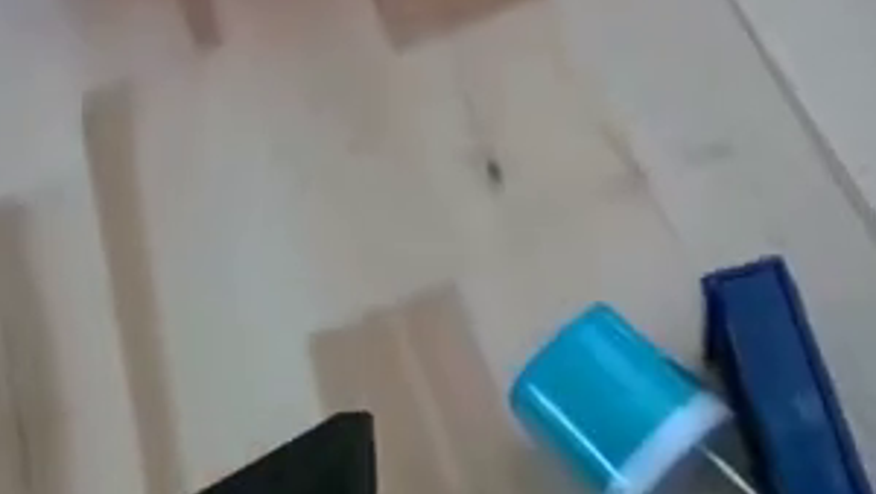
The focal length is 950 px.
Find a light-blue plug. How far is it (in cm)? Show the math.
Pixel: (608, 413)
Opposite edges: (595, 489), (700, 384)
Size in the image = √((700 - 595)² + (489 - 384)²) = 148 px
Actual size ≈ 2.7 cm
Depth = focal length · actual size / size in the image = 950 · 2.7 / 148 = 17.3 cm
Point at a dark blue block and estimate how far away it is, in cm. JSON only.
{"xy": [801, 466], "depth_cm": 16.2}
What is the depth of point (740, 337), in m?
0.175
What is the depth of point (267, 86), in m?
0.261
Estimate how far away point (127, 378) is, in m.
0.225
